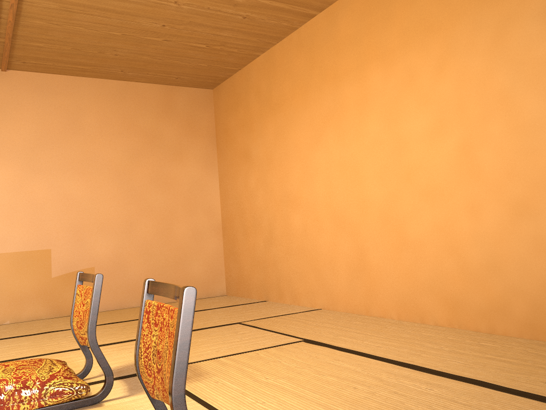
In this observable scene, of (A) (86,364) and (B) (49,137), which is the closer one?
(A) (86,364)

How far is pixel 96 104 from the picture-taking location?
216 inches

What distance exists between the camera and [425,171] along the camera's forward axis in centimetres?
334

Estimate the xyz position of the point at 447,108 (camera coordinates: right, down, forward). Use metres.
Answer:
(1.09, -0.60, 3.17)

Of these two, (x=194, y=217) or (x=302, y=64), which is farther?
(x=194, y=217)

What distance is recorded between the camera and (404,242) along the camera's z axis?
351 centimetres

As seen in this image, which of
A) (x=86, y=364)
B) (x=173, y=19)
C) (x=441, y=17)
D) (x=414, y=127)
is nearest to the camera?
(x=86, y=364)

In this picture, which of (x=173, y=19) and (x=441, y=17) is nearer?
(x=441, y=17)

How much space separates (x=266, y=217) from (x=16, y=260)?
2.49m

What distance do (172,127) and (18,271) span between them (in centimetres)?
225

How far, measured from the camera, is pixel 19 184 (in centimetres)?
503

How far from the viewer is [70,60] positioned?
195 inches

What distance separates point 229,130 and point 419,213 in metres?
3.00

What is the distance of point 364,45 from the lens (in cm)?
382

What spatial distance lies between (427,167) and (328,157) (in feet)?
3.56

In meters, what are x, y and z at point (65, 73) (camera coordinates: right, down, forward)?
(-2.16, -1.36, 5.31)

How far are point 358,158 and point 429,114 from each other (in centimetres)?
75

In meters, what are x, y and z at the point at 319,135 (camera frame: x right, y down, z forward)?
(0.40, -0.60, 4.34)

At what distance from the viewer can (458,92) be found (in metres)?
3.10

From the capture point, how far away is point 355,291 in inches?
157

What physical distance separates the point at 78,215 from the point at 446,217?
3760mm

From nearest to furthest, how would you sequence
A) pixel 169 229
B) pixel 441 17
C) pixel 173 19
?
pixel 441 17 < pixel 173 19 < pixel 169 229

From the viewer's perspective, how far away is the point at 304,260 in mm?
4589
